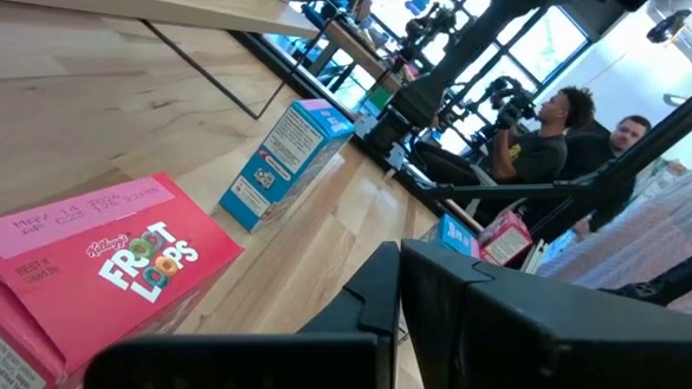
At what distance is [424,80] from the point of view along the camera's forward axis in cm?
68.9

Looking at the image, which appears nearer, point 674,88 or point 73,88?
point 73,88

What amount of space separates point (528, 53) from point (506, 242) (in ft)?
12.478

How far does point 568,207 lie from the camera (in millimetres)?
706

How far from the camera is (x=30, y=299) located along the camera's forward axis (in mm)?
88

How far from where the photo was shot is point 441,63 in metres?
0.676

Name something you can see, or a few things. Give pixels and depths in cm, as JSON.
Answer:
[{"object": "red box", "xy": [97, 270], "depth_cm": 10.3}, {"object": "table", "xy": [335, 187], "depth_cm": 54.8}]

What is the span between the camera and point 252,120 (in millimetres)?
529

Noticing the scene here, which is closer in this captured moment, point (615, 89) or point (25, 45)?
point (25, 45)

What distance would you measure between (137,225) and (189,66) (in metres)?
0.462

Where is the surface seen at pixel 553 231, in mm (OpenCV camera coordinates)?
(404, 72, 728)

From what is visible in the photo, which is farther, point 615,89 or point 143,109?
point 615,89

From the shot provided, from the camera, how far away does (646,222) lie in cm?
267.5

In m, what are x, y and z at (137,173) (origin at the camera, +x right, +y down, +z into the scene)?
(-0.169, -0.017, 0.317)

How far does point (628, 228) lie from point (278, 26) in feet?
10.691

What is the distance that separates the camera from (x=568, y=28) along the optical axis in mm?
3569

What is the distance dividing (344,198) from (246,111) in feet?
0.593

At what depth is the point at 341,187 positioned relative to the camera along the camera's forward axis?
1.850 ft
